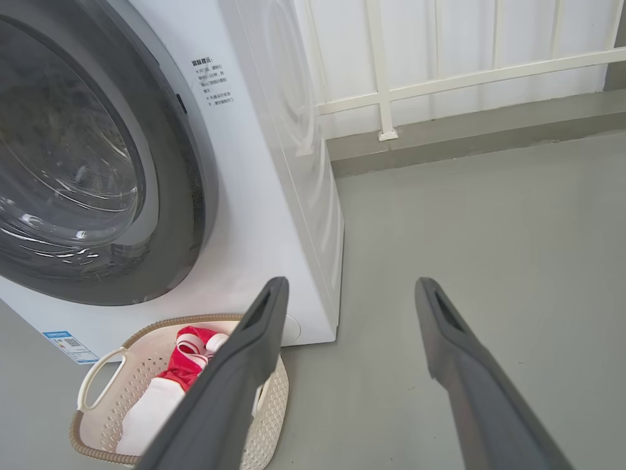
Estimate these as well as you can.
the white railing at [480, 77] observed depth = 106.7 cm.
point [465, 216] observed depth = 82.8 cm.
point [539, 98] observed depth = 115.4 cm.
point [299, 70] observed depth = 60.1 cm.
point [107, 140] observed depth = 43.9 cm.
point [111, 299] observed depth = 52.4 cm.
